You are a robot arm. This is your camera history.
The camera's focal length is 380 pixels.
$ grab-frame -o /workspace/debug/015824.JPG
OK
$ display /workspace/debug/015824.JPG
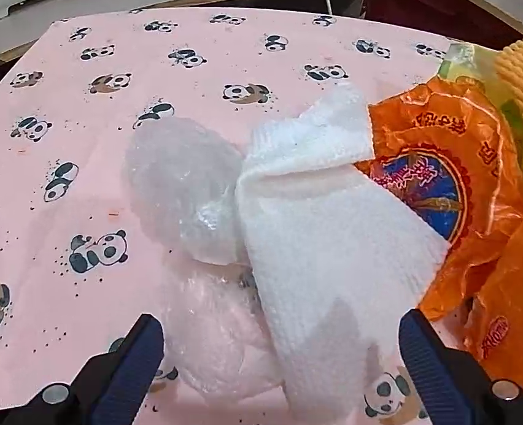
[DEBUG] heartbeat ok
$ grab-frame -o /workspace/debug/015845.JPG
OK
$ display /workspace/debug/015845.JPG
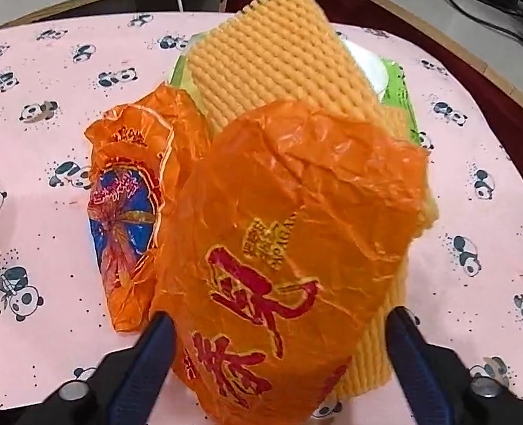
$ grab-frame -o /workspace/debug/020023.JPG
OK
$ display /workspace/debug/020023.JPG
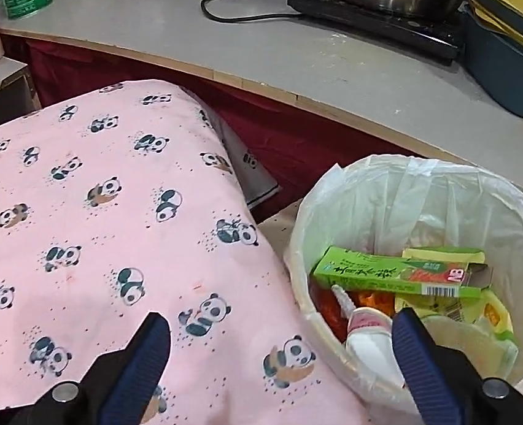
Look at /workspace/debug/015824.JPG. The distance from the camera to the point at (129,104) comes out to 0.268 m.
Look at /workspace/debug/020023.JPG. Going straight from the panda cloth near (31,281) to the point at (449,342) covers 0.346 m.
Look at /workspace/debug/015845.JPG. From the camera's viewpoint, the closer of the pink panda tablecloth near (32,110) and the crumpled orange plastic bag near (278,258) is the crumpled orange plastic bag.
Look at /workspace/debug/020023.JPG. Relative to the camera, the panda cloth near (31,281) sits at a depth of 0.271 m.
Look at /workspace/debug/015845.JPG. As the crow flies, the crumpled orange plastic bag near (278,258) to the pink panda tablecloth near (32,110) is 0.279 m.
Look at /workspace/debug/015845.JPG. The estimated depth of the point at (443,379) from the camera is 0.075 m.
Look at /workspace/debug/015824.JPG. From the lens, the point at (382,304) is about 0.167 m away.
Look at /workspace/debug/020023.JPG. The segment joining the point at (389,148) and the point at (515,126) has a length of 0.184 m.
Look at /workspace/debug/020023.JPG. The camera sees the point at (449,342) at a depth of 0.264 m.
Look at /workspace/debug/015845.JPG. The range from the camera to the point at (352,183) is 0.088 m.
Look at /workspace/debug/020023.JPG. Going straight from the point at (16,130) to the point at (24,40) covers 0.496 m.
